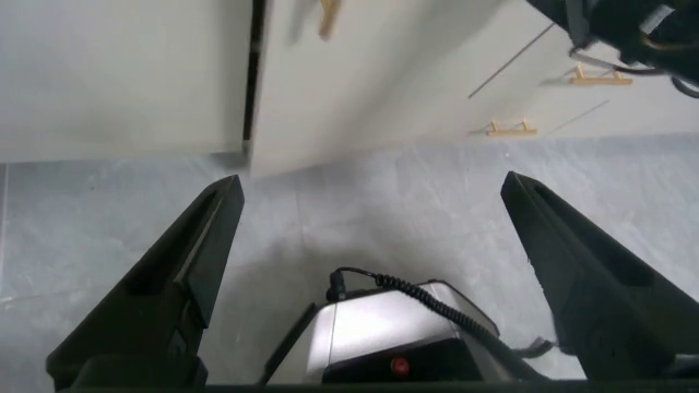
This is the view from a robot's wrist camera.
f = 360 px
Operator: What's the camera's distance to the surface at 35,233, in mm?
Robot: 656
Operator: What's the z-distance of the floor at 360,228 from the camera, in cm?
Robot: 87
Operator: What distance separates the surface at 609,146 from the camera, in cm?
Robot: 123
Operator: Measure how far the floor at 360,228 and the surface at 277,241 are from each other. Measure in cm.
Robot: 20
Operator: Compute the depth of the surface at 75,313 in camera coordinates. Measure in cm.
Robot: 66
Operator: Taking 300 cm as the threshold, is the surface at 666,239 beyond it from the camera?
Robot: No.
